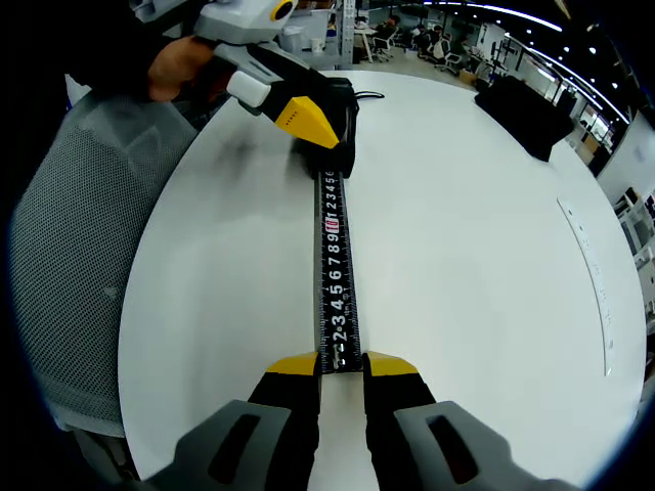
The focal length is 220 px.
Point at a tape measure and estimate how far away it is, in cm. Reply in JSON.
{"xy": [340, 348], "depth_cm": 11.4}
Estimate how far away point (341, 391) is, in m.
0.11
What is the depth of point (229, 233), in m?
0.17
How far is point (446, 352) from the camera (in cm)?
12.3
